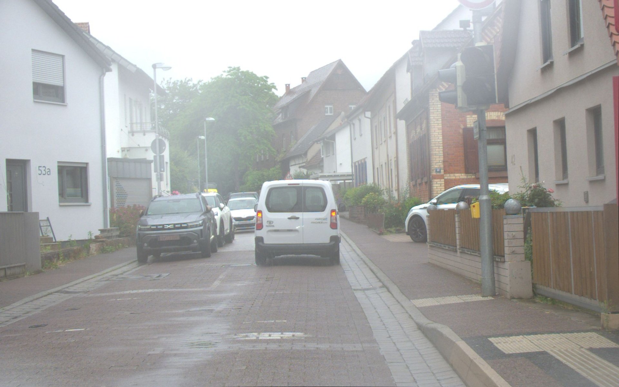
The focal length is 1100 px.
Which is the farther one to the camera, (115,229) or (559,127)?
(115,229)

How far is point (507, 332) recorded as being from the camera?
982 cm

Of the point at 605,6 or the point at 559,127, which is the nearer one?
the point at 605,6

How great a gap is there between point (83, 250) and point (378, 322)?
15.7 metres

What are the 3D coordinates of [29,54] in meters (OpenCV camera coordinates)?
(-7.61, -3.68, 30.20)

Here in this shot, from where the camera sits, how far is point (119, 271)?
24.0 meters

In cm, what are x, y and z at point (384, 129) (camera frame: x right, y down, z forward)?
(460, -359, 6600)

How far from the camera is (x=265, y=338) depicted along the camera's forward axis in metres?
11.4

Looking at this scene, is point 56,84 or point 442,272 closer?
point 442,272

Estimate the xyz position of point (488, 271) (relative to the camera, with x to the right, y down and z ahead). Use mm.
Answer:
(2531, 1138, 15432)

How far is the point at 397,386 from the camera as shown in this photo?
28.1ft

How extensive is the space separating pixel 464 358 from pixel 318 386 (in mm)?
1311

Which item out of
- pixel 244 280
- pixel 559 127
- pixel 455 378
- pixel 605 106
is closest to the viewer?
pixel 455 378

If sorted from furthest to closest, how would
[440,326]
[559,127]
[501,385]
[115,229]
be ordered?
[115,229] > [559,127] > [440,326] > [501,385]

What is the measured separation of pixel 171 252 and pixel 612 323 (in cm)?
1842

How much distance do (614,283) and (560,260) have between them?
224cm

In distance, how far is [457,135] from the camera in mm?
37169

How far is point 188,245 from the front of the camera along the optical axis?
27.0 metres

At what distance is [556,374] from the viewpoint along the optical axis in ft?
24.6

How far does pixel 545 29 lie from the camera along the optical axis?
19.1 m

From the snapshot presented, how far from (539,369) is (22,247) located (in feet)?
55.5

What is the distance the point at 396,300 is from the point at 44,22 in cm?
1895

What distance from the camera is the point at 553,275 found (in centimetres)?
1264
